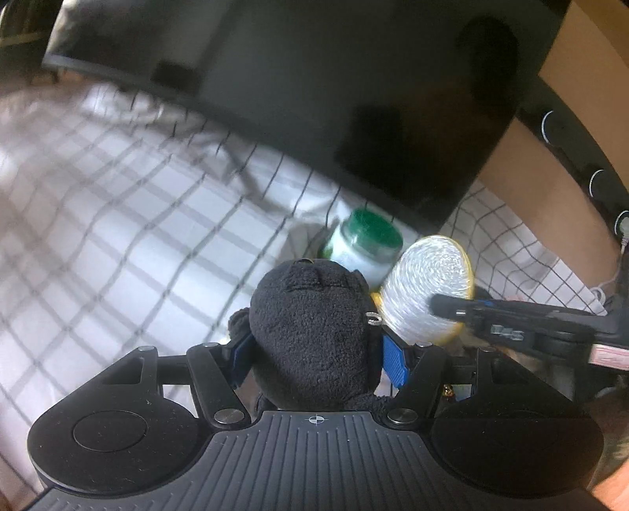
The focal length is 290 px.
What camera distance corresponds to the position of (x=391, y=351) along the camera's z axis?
0.11m

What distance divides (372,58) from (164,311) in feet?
1.00

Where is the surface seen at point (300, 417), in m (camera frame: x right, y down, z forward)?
(-0.004, 0.037, 0.062)

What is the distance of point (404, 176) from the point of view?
0.995ft

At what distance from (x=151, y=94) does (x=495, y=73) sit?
418 millimetres

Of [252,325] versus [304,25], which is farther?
[304,25]

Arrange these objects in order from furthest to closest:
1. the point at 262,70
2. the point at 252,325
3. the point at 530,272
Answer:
the point at 530,272
the point at 262,70
the point at 252,325

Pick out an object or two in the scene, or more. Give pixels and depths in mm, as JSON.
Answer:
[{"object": "dark flat screen", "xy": [354, 98], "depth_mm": 272}, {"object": "dark grid", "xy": [133, 243], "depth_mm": 207}, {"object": "green ribbed lid", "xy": [364, 244], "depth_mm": 291}, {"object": "black fleece plush toy", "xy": [315, 326], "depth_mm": 115}]

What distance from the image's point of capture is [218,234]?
0.25m

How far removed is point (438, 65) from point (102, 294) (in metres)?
0.38

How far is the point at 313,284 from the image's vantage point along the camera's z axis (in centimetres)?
12.7

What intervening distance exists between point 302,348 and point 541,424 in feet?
0.29

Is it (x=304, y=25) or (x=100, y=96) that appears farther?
(x=100, y=96)

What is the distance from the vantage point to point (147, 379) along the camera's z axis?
0.222 ft

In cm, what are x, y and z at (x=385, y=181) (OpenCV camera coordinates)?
(7.6, -8.8, 31.1)

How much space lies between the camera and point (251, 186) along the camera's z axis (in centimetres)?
38.1

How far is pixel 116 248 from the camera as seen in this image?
7.95 inches

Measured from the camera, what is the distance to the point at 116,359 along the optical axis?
164 mm
